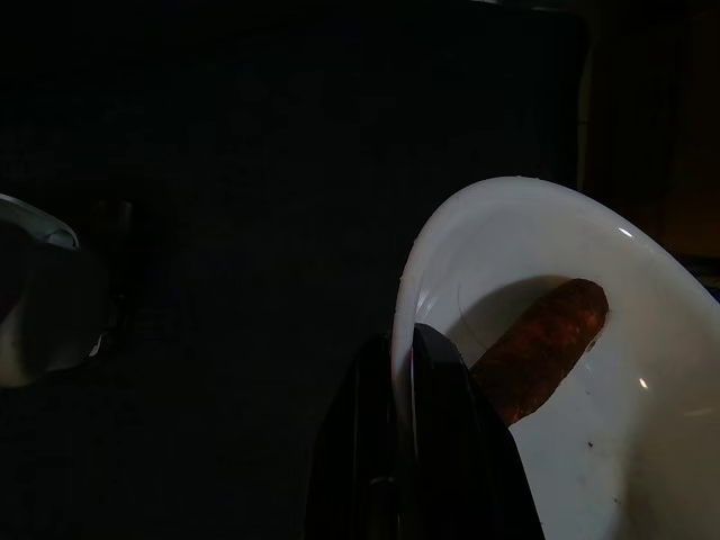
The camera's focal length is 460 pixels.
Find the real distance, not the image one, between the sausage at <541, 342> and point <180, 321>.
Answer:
51.1 cm.
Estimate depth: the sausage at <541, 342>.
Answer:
13.9 cm.
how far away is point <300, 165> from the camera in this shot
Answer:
60.5 cm.
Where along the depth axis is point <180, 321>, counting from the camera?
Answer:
56.4 cm.
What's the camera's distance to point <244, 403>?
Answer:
60.2 cm.
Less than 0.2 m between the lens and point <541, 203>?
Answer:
Yes.
